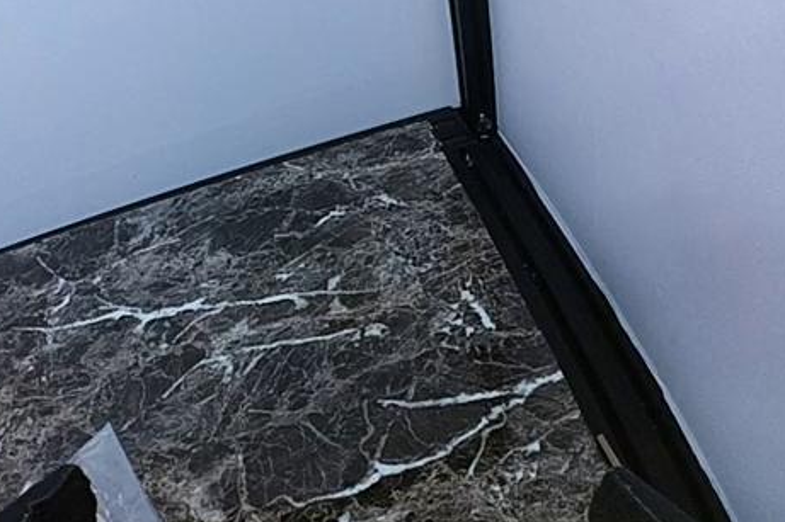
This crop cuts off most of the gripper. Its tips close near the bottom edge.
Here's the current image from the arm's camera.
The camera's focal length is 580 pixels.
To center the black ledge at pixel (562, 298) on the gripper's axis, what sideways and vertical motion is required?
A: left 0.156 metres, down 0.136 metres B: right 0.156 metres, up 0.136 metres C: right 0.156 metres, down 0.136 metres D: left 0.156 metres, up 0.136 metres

C

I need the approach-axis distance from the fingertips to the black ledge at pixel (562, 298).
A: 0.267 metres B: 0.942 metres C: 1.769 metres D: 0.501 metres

A

